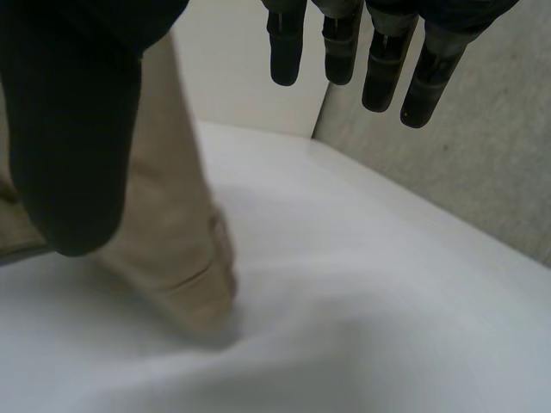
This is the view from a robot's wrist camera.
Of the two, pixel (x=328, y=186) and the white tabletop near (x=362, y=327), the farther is pixel (x=328, y=186).
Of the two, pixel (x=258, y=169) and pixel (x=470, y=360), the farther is pixel (x=258, y=169).
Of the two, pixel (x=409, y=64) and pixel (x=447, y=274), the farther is pixel (x=409, y=64).
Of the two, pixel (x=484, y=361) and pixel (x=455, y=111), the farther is pixel (x=455, y=111).
